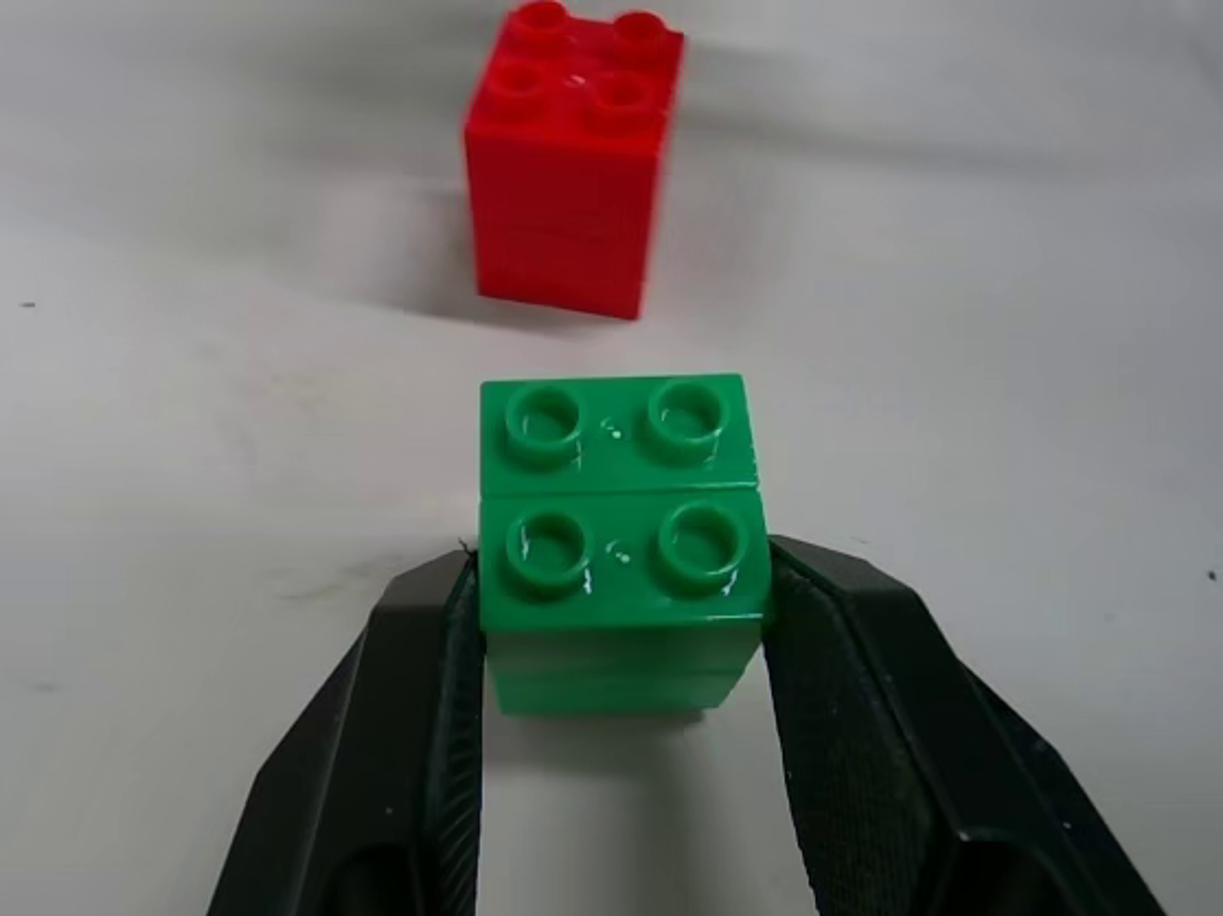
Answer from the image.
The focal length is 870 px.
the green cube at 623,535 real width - 1.2 inches
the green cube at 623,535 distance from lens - 3.7 inches
